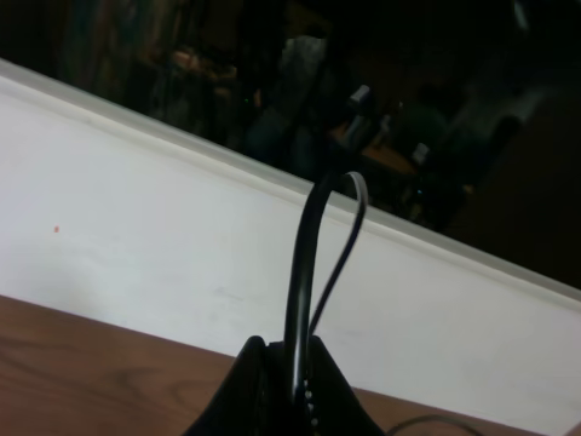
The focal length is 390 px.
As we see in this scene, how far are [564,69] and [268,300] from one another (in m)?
0.747

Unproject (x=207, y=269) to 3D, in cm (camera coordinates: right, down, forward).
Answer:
(-14.2, 8.8, 67.0)

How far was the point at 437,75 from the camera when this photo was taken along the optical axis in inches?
31.28

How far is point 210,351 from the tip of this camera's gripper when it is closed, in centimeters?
71.6

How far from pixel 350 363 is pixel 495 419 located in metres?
0.441

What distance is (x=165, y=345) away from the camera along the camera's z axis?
725 millimetres

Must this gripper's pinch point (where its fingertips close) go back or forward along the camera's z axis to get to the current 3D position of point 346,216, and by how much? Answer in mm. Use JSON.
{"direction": "forward", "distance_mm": 548}

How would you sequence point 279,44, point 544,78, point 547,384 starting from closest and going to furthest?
point 279,44 < point 544,78 < point 547,384

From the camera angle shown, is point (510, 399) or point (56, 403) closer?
point (56, 403)

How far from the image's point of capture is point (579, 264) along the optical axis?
98.8 centimetres

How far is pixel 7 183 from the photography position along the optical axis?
1.863ft

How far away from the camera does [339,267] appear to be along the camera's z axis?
68.6 cm

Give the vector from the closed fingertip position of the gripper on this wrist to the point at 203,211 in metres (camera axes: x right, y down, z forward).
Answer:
(-0.134, -0.044, 0.522)

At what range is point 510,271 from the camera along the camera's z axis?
0.743 metres

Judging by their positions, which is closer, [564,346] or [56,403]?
[56,403]

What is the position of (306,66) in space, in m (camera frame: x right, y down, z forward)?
(0.032, -0.299, 0.772)

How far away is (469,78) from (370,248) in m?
0.422

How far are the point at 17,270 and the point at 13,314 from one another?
0.241ft

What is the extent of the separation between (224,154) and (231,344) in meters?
0.375

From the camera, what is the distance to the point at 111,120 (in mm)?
544

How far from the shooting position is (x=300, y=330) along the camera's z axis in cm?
8.1

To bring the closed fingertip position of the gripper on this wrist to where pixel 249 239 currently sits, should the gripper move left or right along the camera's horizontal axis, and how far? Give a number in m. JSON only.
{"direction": "left", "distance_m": 0.065}

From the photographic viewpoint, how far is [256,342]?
0.087 meters

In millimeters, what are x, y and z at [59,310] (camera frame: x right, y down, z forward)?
(-408, 164, 685)

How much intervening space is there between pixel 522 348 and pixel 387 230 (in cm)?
44.9

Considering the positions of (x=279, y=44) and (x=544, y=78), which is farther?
(x=544, y=78)

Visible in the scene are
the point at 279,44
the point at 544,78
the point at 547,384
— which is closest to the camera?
the point at 279,44
